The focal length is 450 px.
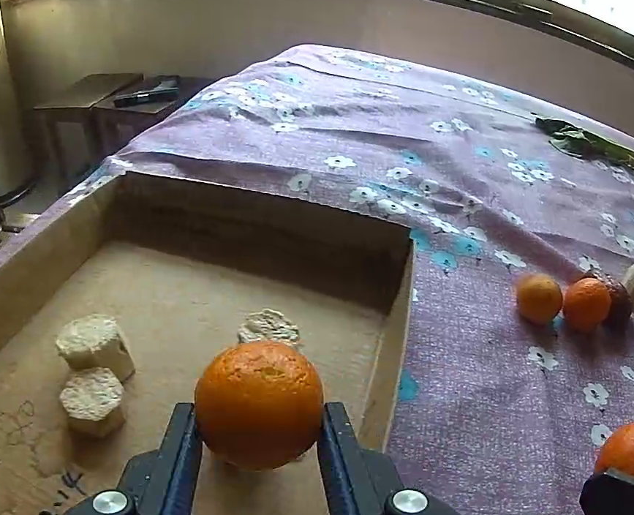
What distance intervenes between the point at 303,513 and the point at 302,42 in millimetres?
1416

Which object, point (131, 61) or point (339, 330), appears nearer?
point (339, 330)

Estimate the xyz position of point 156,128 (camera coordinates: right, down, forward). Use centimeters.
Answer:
(-16.1, -13.6, 43.1)

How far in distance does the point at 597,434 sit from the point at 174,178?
308 mm

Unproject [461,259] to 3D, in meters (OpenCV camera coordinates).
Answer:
(0.104, 0.000, 0.312)

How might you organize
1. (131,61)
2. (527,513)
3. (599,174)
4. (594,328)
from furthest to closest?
(131,61)
(599,174)
(594,328)
(527,513)

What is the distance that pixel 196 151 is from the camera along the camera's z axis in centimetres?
38.6

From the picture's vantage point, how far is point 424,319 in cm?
26.3

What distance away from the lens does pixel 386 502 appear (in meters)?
0.076

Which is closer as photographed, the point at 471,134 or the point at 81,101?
the point at 471,134

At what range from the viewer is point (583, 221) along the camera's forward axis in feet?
1.252

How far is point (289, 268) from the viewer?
279 mm

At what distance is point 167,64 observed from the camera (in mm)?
1467

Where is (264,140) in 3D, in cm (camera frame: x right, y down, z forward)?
(-4.9, -11.4, 42.6)

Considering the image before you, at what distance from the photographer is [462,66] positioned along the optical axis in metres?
1.248

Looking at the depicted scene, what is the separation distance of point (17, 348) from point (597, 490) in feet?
0.883

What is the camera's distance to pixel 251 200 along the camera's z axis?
0.282 metres

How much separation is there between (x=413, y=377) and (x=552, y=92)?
1321mm

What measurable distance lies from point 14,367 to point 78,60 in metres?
1.756

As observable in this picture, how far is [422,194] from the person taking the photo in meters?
0.376

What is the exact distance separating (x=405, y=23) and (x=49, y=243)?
128.4cm

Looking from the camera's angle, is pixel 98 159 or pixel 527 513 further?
pixel 98 159

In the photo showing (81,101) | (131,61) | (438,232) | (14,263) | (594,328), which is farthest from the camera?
(131,61)
